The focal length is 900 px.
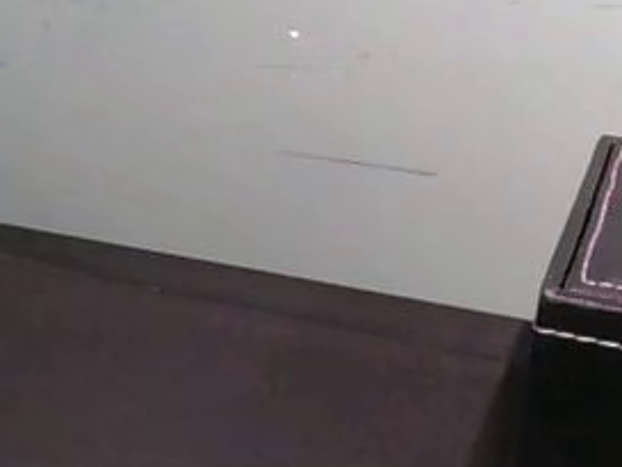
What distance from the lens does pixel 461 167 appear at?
0.653 metres

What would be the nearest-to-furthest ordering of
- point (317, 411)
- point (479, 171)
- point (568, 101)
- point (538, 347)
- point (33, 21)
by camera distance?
point (538, 347), point (317, 411), point (568, 101), point (479, 171), point (33, 21)

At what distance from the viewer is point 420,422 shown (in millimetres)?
324

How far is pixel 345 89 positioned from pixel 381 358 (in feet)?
1.111

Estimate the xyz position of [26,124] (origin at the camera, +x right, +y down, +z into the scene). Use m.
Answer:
(-0.238, -0.089, 0.790)

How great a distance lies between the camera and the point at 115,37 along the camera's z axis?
720mm

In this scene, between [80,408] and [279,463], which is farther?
[80,408]

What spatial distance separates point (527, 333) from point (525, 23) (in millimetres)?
285

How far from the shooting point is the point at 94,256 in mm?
440

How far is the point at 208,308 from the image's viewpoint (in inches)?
15.64

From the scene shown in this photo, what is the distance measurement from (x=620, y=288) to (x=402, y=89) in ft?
1.454

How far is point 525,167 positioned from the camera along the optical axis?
2.082ft

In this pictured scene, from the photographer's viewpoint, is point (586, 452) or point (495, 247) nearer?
point (586, 452)

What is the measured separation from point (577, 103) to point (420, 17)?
4.74 inches

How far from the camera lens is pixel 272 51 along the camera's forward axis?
67.4 centimetres

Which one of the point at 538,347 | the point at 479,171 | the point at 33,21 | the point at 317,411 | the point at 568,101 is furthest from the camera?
the point at 33,21

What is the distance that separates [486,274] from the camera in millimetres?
680

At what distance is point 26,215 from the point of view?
83.6 centimetres

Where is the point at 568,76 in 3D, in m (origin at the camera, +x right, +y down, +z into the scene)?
(0.170, -0.103, 0.598)

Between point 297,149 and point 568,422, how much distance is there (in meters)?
0.490

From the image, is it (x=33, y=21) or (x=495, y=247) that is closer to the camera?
(x=495, y=247)

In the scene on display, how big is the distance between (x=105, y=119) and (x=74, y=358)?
0.425 metres

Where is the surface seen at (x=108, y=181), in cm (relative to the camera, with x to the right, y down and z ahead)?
(-17.0, -4.2, 78.2)
